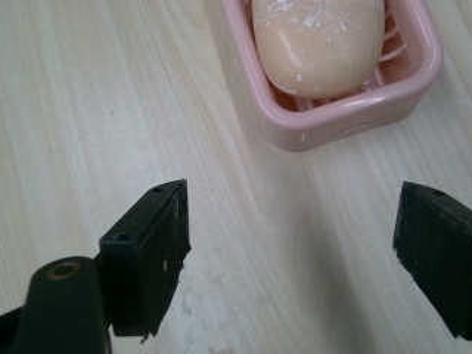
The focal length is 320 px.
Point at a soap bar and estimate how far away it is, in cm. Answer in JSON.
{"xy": [319, 36], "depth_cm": 12.9}
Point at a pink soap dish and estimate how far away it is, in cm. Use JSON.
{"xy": [303, 123], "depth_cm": 13.5}
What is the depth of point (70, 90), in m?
0.189
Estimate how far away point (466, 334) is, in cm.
6.8
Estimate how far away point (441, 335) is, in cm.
14.4
